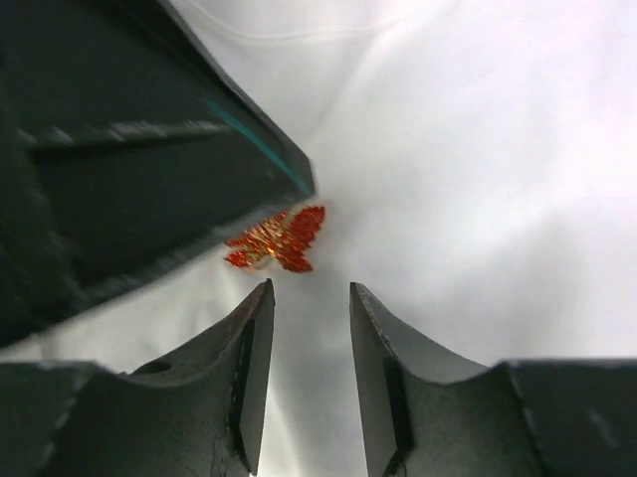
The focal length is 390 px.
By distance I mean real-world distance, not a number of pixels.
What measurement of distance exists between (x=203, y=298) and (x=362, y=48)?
5.01 inches

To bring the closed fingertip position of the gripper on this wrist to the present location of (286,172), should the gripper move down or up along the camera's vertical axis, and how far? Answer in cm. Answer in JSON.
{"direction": "up", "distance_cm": 4.0}

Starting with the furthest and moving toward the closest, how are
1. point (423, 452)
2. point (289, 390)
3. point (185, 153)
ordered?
point (289, 390) > point (185, 153) > point (423, 452)

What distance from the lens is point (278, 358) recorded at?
0.154 m

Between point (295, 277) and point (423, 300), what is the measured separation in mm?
52

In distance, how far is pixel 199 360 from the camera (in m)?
0.079

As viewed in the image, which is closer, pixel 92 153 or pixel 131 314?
pixel 92 153

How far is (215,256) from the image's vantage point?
0.166 meters

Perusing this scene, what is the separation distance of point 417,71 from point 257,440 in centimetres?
15.3

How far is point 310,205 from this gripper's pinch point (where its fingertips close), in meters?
0.038

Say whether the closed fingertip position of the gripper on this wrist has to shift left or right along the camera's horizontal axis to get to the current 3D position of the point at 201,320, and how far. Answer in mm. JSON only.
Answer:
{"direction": "left", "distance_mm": 45}

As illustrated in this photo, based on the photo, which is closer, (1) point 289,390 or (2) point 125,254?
(2) point 125,254

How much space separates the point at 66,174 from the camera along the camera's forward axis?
6.5 centimetres

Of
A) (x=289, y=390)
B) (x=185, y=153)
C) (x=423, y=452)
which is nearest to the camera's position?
(x=423, y=452)

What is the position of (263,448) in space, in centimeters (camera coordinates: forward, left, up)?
(15.2, 2.1, -8.2)

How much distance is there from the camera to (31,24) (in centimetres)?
6.4

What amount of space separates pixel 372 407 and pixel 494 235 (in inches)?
3.61

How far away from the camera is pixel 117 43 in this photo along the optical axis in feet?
0.247

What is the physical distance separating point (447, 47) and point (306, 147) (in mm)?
74

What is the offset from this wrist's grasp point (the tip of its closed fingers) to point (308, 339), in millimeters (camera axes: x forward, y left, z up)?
(3, 1, -18)

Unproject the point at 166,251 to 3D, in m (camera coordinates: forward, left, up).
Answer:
(0.075, 0.029, -0.002)

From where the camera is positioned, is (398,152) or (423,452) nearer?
(423,452)

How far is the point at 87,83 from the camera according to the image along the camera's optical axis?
0.070 m

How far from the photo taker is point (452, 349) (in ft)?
0.495

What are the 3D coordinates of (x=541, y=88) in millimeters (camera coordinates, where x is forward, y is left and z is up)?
(157, -92, 61)

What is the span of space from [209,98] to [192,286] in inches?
3.63

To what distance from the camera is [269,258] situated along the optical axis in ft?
0.538
